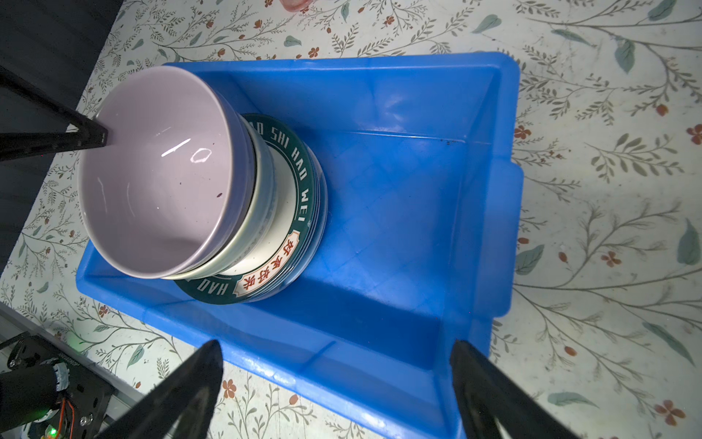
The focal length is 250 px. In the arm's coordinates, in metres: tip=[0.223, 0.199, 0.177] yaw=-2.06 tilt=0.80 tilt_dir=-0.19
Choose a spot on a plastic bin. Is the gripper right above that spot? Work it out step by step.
Plastic bin: at (406, 125)
Where the gripper would land: (383, 316)
Error right in the picture: about 0.037 m
Error up in the picture: about 0.177 m
Picture right, in the arm's axes = (cos(yaw), sin(yaw)) = (cos(-2.06), sin(-2.06)) = (-0.470, -0.883)
Picture up, in the arm's axes = (-sin(yaw), cos(yaw)) = (0.883, -0.470)
Move = error right * picture right + error up * picture up = 0.037 * (-0.470, -0.883) + 0.177 * (0.883, -0.470) = (0.139, -0.116) m
Target = tip + move = (0.223, 0.199) + (0.139, -0.116) = (0.362, 0.083) m
Distance to move = sqrt(0.139^2 + (-0.116)^2) = 0.181 m
Lined up (within 0.02 m)? 0.181 >= 0.02, so no
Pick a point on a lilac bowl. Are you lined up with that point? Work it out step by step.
Lilac bowl: at (166, 185)
Where the gripper would land: (383, 316)
Error right in the picture: about -0.192 m
Error up in the picture: about 0.116 m
Picture right, in the arm's axes = (cos(yaw), sin(yaw)) = (cos(-2.06), sin(-2.06)) = (-0.470, -0.883)
Picture up, in the arm's axes = (-sin(yaw), cos(yaw)) = (0.883, -0.470)
Move = error right * picture right + error up * picture up = -0.192 * (-0.470, -0.883) + 0.116 * (0.883, -0.470) = (0.193, 0.115) m
Target = tip + move = (0.223, 0.199) + (0.193, 0.115) = (0.416, 0.314) m
Distance to move = sqrt(0.193^2 + 0.115^2) = 0.225 m
Lined up (within 0.02 m)? 0.225 >= 0.02, so no
